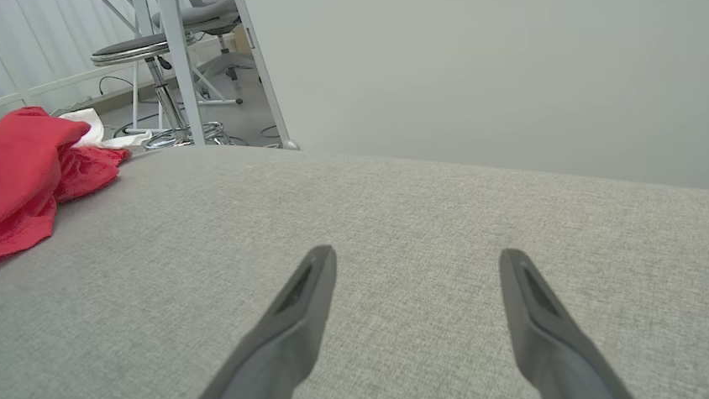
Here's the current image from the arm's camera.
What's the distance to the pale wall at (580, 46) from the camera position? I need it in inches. Estimated at 16.6 in.
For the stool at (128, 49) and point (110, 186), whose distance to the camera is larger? The stool at (128, 49) lies farther out.
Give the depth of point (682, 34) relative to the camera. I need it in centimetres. It's roughly 35.7 cm from the lens.
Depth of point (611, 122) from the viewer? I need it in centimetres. Point (611, 122) sits about 43.5 cm away.
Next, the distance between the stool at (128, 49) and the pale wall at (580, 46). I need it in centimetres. They're about 130.5 cm apart.
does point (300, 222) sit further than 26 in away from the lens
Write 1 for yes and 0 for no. 0
